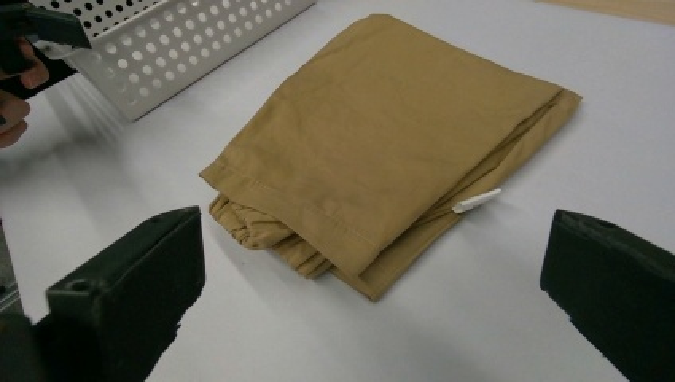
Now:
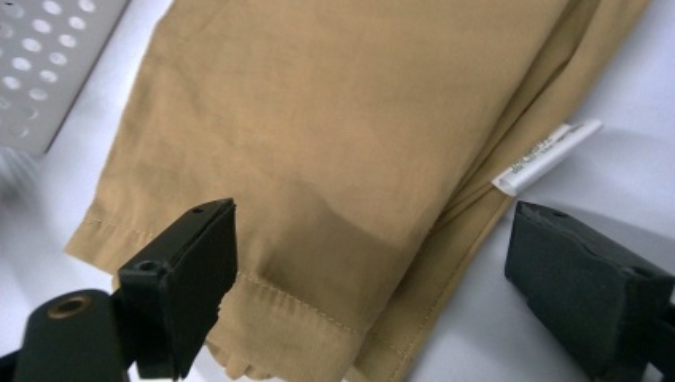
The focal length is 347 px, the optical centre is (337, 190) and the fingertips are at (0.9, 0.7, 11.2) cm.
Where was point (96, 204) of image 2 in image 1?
[223, 157]
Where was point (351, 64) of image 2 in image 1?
[395, 137]
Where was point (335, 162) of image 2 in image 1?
[379, 177]
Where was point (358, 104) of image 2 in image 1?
[397, 156]
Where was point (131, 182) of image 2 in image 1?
[250, 152]
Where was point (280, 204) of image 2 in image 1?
[343, 188]
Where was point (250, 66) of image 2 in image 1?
[337, 119]
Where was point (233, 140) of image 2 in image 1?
[318, 152]
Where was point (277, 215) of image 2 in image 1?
[342, 192]
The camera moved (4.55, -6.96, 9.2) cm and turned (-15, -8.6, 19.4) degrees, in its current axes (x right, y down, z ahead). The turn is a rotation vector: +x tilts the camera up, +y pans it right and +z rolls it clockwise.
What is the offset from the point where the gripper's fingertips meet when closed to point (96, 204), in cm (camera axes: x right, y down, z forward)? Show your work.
Same point in image 1: (223, 157)
Lens distortion: small
With the camera's turn undone = (223, 157) rotated by (15, 8.6, -19.4) degrees = (254, 98)
Disparity in x = 254 - 96 = 158 px
Pixels from centre = 254 - 337 = -83 px
Depth = (focal length · move right - pixels from centre · move ahead) / disparity = (347 · 4.55 - (-83) · 9.2) / 158 = (1578.85 - (-763.6)) / 158 = 2342.45 / 158 = 14.8 cm
Right of the camera = (x - centre x) · depth / focal length = (96 - 337) · 14.8 / 347 = -10.3 cm
Down from the camera = (y - centre y) · depth / focal length = (204 - 190) · 14.8 / 347 = 0.6 cm
Offset = (right, down, depth) - fingertips = (-10.3, 0.6, 14.8) - (0.9, 0.7, 11.2) = (-11.2, -0.1, 3.6) cm
Would the fingertips close on that exact spot? no
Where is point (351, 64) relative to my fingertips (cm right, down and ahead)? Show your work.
Same point in image 1: (395, 137)
Lens distortion: small
With the camera's turn undone = (395, 137) rotated by (15, 8.6, -19.4) degrees = (417, 7)
Disparity in x = 417 - 351 = 66 px
Pixels from centre = 417 - 337 = 80 px
Depth = (focal length · move right - pixels from centre · move ahead) / disparity = (347 · 4.55 - 80 · 9.2) / 66 = (1578.85 - 736) / 66 = 842.85 / 66 = 12.8 cm
Right of the camera = (x - centre x) · depth / focal length = (351 - 337) · 12.8 / 347 = 0.5 cm
Down from the camera = (y - centre y) · depth / focal length = (64 - 190) · 12.8 / 347 = -4.6 cm
Offset = (right, down, depth) - fingertips = (0.5, -4.6, 12.8) - (0.9, 0.7, 11.2) = (-0.4, -5.3, 1.6) cm
Would the fingertips close on that exact spot? no
